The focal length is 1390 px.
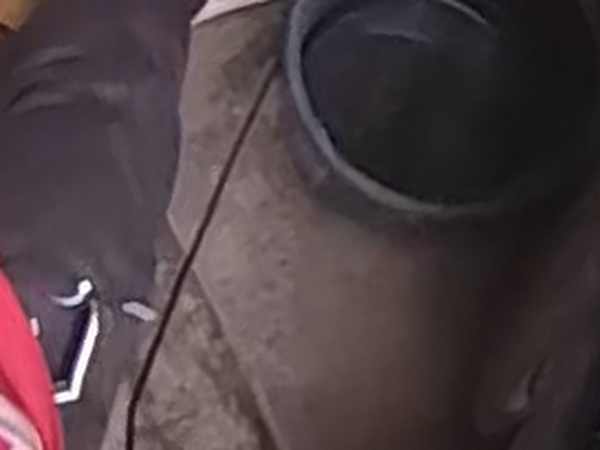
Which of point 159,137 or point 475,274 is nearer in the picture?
point 159,137

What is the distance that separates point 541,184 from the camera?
1.193m

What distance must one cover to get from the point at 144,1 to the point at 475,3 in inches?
14.23

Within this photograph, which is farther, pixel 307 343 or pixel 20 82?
pixel 307 343

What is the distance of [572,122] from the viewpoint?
1200 millimetres

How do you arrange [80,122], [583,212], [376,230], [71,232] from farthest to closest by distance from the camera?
[376,230]
[583,212]
[80,122]
[71,232]

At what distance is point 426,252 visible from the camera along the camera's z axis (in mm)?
1266

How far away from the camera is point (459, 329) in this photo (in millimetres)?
1246

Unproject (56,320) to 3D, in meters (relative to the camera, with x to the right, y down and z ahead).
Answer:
(-0.122, 0.048, 0.688)

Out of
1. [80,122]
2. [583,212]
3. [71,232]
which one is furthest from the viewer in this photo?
[583,212]

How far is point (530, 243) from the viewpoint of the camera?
1213 mm

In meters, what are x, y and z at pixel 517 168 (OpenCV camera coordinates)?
(0.188, -0.049, 1.232)

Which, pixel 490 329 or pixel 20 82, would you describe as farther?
pixel 490 329

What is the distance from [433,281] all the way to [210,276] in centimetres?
20.9

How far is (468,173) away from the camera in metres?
1.253

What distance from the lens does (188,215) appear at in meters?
1.305

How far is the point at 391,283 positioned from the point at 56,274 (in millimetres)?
610

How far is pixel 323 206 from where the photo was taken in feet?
4.241

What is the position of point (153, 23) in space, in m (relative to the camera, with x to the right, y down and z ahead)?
(-0.107, -0.146, 1.009)

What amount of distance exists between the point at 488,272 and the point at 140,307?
1.834 feet

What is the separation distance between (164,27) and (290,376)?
401 mm

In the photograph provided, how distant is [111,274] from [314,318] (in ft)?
1.867

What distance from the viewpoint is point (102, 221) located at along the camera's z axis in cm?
76.9
